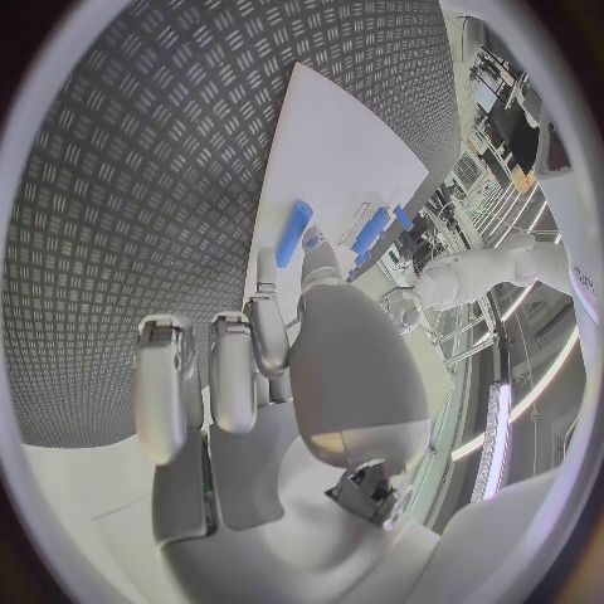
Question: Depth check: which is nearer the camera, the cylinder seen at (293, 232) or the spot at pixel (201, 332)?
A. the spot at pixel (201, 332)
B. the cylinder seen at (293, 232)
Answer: B. the cylinder seen at (293, 232)

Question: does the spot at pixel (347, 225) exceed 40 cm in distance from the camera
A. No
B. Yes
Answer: A. No

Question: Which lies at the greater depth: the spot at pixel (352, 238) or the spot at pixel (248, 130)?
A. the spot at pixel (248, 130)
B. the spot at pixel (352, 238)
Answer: B. the spot at pixel (352, 238)

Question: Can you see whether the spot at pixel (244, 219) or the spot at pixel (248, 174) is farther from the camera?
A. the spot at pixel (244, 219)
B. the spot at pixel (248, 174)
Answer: A. the spot at pixel (244, 219)

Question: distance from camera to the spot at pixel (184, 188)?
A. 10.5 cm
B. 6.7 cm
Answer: B. 6.7 cm

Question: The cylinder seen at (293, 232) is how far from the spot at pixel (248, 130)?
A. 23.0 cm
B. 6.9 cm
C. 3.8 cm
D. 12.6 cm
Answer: B. 6.9 cm

